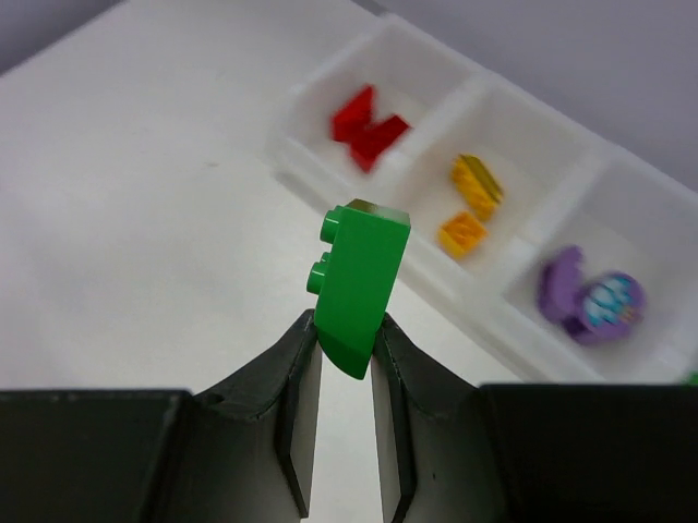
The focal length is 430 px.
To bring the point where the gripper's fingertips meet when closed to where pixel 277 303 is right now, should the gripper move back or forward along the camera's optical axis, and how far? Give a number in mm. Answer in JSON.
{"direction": "forward", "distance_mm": 234}

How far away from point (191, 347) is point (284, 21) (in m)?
0.41

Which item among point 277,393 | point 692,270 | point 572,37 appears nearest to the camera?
point 277,393

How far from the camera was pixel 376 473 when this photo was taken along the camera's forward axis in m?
0.33

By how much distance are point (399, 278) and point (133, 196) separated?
277 millimetres

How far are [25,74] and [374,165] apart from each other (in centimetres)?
43.5

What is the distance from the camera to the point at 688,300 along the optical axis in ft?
0.98

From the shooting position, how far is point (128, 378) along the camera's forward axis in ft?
1.17

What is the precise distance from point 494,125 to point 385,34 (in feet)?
0.46

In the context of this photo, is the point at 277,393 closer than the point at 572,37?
Yes

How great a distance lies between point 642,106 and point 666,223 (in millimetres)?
118

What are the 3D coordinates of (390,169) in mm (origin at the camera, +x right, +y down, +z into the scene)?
(37, -73, 349)

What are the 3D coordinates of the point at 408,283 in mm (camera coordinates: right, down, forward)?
(57, 22, 386)

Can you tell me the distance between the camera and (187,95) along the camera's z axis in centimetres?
48.4

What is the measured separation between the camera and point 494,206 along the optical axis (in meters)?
0.38

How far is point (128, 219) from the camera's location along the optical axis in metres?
0.42

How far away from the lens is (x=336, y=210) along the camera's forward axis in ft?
0.41

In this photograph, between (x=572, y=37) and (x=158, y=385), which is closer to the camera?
(x=158, y=385)

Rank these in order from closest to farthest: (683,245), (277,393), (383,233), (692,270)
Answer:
(277,393), (383,233), (692,270), (683,245)

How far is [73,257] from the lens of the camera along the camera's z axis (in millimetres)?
404

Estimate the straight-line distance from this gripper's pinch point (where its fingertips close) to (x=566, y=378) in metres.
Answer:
0.25

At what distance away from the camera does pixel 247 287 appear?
38.9 cm

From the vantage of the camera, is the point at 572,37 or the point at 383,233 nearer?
the point at 383,233

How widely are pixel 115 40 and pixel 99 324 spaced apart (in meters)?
0.36

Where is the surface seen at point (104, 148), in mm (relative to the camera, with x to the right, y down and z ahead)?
(-258, -119, 456)

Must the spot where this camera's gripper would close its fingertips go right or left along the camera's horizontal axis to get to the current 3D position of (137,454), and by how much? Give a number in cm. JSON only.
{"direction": "left", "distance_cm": 1.7}

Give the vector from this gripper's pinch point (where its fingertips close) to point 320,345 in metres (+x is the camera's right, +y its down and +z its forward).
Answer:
(-0.008, 0.005, -0.020)
